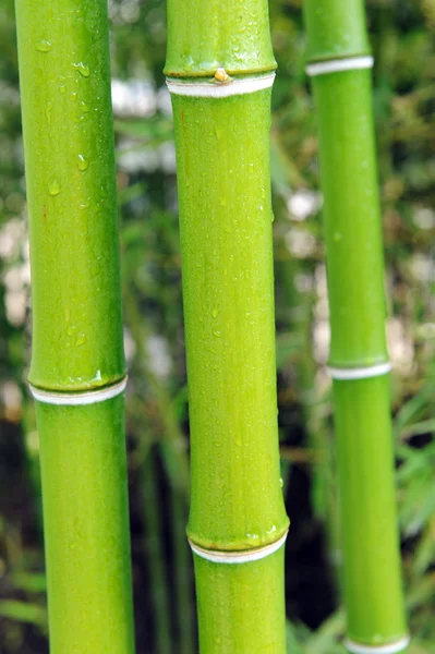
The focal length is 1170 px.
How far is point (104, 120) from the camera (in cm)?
49.5
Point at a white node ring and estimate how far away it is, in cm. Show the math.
Position in the image: (220, 86)
Edge pixels: (169, 89), (273, 83)
Size in pixels = sqrt((273 - 169)^2 + (89 - 83)^2) = 104 px
True size ≈ 4.1 cm
Distance from the camera = focal length * true size / size in pixels = 1170 * 4.1 / 104 = 46.1 cm
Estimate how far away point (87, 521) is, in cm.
53.1
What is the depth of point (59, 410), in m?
0.521
